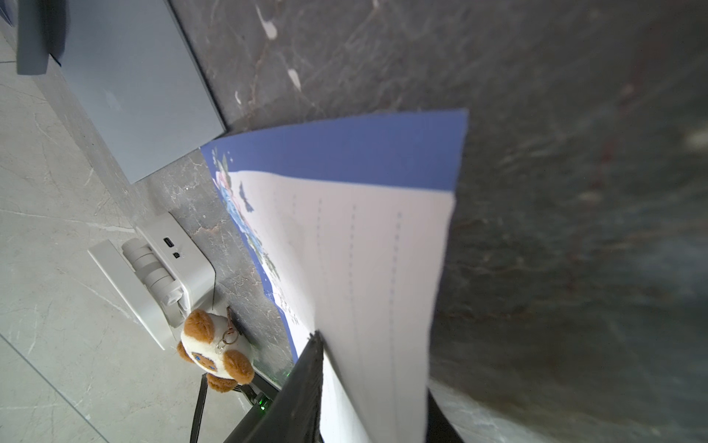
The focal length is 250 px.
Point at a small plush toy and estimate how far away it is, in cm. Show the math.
Position in the image: (214, 357)
Edge pixels: (195, 363), (240, 335)
Size in the image = √((240 - 195)² + (363 - 335)²) = 53 px
Real size ≈ 4.6 cm
Distance from the camera = focal length · real size / size in the image = 250 · 4.6 / 53 = 21.7 cm
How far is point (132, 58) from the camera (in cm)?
11.9
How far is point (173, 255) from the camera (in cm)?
19.4
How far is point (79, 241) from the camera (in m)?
0.393
